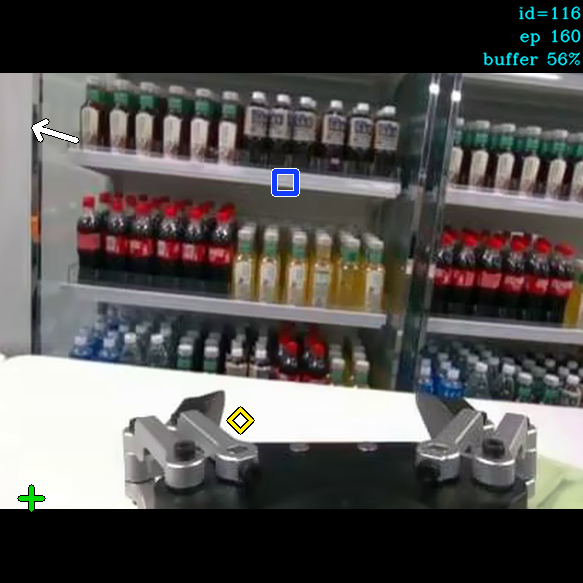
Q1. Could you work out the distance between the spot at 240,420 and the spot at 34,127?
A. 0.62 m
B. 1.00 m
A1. B

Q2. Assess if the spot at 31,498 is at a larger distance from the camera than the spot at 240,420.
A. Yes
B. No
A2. B

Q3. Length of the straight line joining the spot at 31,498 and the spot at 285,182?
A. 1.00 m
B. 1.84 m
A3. A

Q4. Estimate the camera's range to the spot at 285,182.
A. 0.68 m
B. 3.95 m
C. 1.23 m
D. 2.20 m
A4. C

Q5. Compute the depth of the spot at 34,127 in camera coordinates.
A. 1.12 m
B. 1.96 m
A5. A

